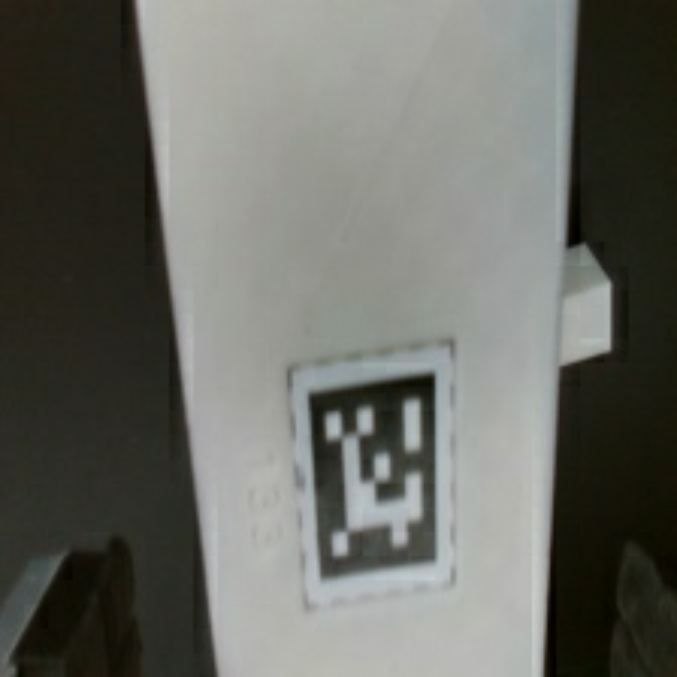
| pixel column 551, row 355 depth from viewpoint | 7 cm. |
| far object pixel column 55, row 131 vs pixel column 476, row 491 | Pixel column 55, row 131. |
| Euclidean pixel column 476, row 491–pixel column 234, row 463 | 4 cm. |
| spatial distance pixel column 551, row 355 to pixel column 140, row 77 | 22 cm. |
| pixel column 234, row 463 observed depth | 7 cm. |
| distance camera to pixel column 445, row 593 | 8 cm. |
| distance from camera to pixel column 140, row 77 | 23 cm. |
